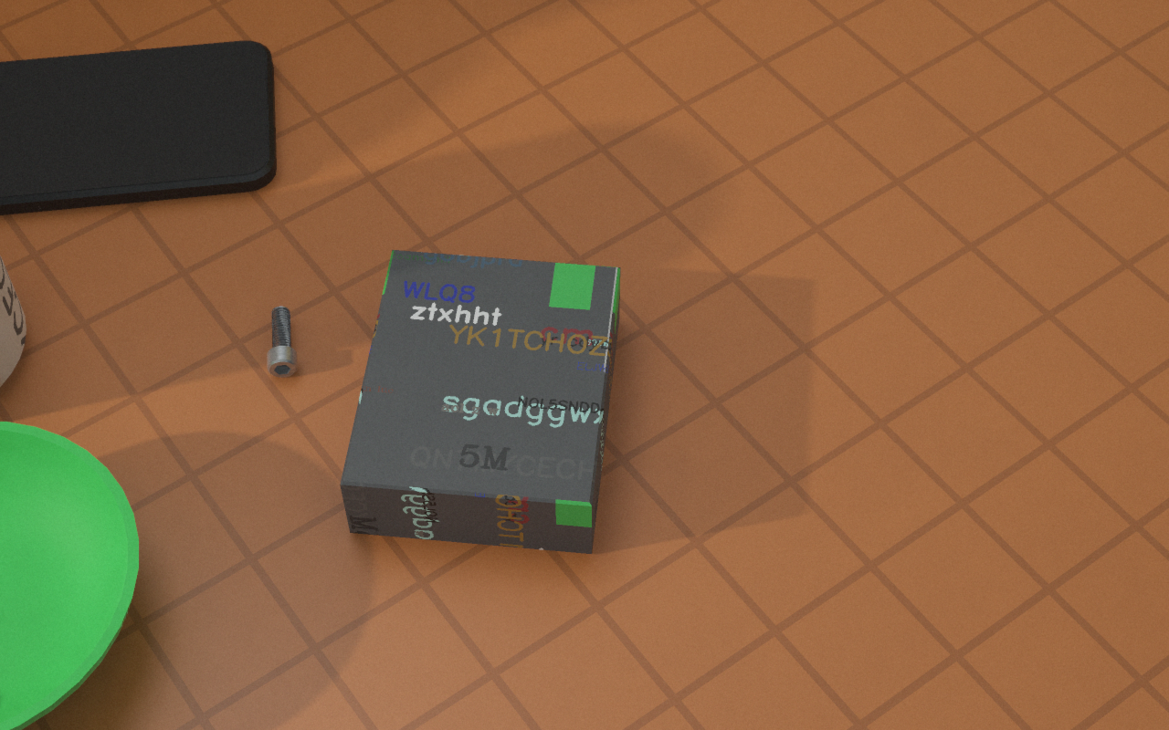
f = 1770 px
For this image, determine the depth of the surface at 93,130. No need to be exact. Say it as you would aloud.
Answer:
sixty-one centimetres
Quick one: depth of the bolt near 281,345? No need to be exact. Say it as you would aloud.
Answer:
fifty-five centimetres
What's the depth to the box near 485,402? No need to be exact. Say it as you would aloud.
Answer:
fifty-one centimetres
distance camera the surface at 684,288
No need to be exact. Say it as you would aloud.
Answer:
fifty-eight centimetres
Estimate how far from the lens the surface at 839,191 is. No need to be exact. Say it as you would aloud.
Answer:
sixty centimetres
Give me the range from the camera to the surface at 373,486. No need to be exact. Say it as you would aloud.
Answer:
fifty centimetres
Of the surface at 850,170 and the surface at 510,420, which is a longer way from the camera?
Answer:
the surface at 850,170
Range to the surface at 53,673? No need to be exact. Say it as you would aloud.
Answer:
forty-nine centimetres
